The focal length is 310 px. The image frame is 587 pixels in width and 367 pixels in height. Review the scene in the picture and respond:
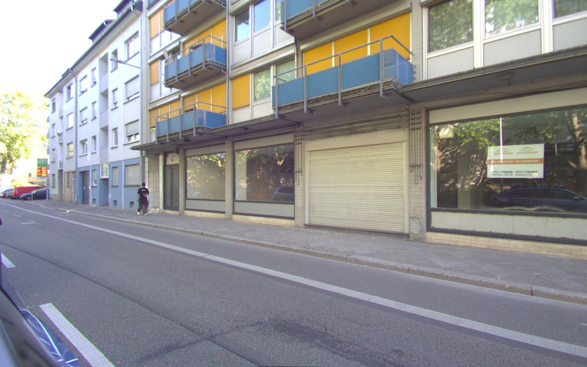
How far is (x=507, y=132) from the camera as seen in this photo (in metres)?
11.2

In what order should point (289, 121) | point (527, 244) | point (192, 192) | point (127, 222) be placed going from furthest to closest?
point (192, 192), point (127, 222), point (289, 121), point (527, 244)

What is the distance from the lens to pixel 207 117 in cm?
1259

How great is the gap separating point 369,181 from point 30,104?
9512 cm

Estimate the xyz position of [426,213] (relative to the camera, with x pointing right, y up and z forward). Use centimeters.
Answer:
(351, -76, 777)

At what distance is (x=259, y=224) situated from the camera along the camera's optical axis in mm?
11815

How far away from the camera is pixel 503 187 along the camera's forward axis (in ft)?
59.7

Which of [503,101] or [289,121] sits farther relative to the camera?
[289,121]

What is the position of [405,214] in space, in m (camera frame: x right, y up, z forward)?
(3.12, -0.84, 8.20)

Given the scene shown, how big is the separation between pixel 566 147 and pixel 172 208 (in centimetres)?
1831

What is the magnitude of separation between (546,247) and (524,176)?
148 centimetres

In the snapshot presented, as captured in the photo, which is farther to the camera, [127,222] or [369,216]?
[127,222]

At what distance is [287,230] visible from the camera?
10.2m

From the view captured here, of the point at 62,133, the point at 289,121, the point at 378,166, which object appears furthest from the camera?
the point at 62,133

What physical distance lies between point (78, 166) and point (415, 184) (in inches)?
1224

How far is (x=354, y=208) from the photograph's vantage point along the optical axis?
9.23 meters

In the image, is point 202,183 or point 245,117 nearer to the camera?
point 245,117

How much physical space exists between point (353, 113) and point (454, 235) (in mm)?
4244

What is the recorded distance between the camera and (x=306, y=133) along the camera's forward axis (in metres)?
10.4

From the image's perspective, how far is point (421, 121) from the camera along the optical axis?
782 centimetres

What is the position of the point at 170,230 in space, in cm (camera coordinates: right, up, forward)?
(-459, -182, 1180)

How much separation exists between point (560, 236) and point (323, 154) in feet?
20.1

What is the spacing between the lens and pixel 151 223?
13.6 meters
